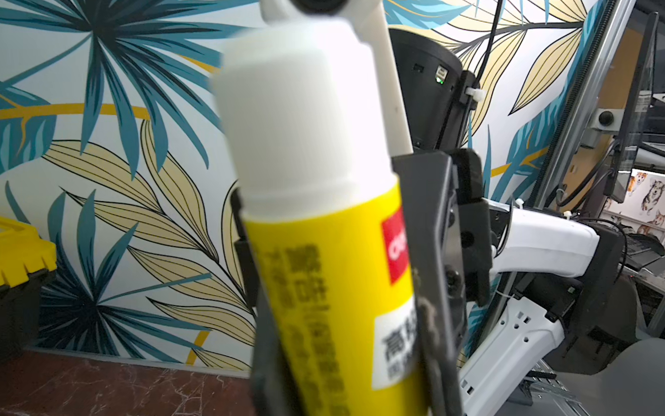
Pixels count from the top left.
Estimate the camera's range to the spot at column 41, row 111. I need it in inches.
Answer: Around 22.2 in.
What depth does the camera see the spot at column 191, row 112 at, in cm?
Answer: The camera is 57.0 cm from the spot at column 191, row 112.
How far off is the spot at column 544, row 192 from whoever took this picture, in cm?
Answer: 61.2 cm from the camera.
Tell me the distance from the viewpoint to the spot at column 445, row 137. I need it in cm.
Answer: Roughly 19.9 cm.
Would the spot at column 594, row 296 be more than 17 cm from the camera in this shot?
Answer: yes
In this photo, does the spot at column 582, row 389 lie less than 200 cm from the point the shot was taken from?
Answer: yes
